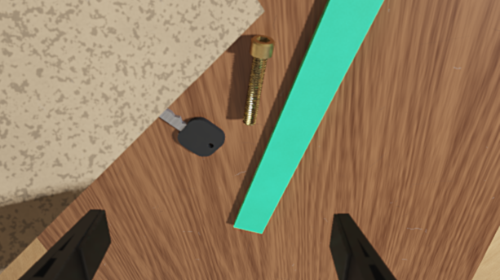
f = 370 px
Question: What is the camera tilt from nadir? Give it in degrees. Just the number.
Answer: 40

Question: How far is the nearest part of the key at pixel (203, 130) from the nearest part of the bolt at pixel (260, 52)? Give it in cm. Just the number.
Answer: 1.9

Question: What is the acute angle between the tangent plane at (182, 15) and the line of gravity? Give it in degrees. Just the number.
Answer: 48

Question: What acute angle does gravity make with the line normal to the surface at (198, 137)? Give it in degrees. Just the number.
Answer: 0

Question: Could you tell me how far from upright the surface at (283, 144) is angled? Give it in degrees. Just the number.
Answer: 90

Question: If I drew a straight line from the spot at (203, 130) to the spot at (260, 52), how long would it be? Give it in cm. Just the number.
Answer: 6.9

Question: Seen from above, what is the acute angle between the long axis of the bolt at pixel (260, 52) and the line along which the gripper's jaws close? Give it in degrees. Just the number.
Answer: 83

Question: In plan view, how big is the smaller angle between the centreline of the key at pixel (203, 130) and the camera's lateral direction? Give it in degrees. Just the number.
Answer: 41

